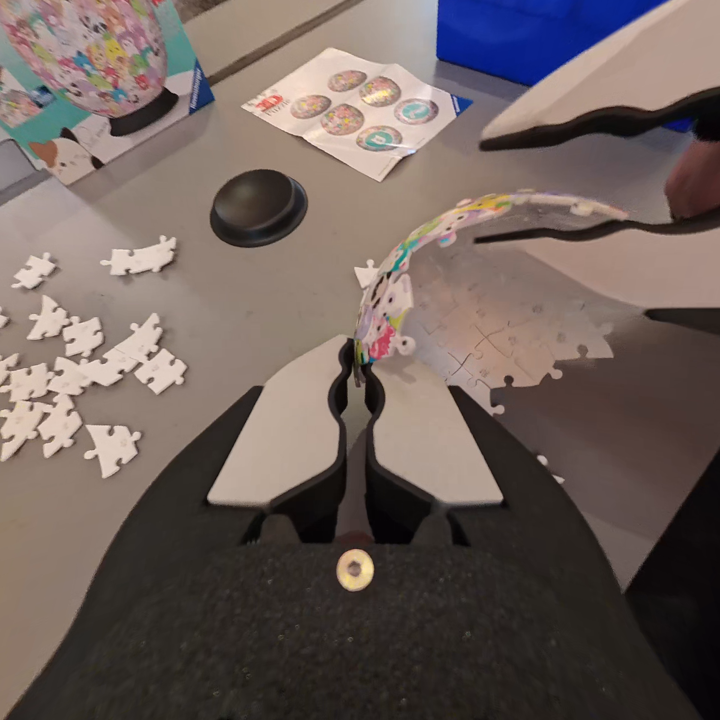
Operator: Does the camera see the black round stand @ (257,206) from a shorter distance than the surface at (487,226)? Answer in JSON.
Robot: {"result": false}
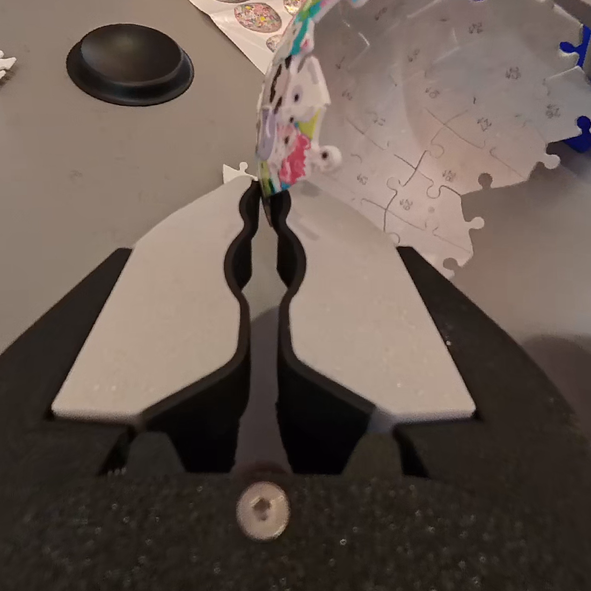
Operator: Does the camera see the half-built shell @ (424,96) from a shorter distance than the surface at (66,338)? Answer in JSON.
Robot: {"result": false}
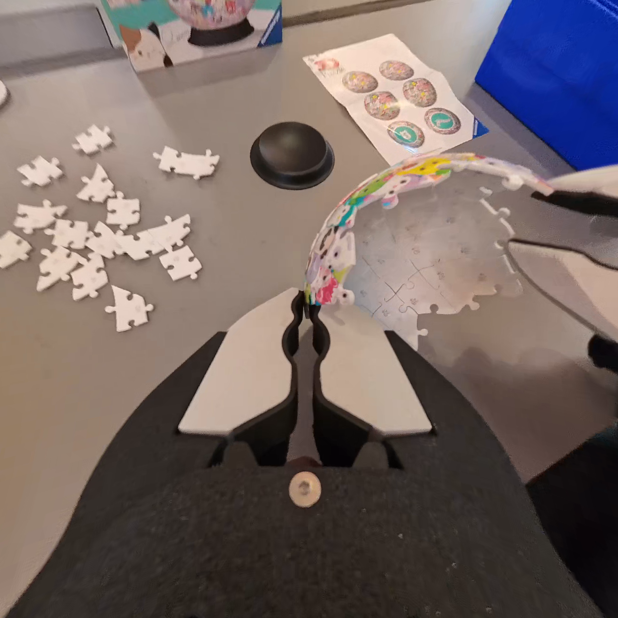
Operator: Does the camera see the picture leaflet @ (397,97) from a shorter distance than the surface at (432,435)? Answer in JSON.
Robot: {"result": false}
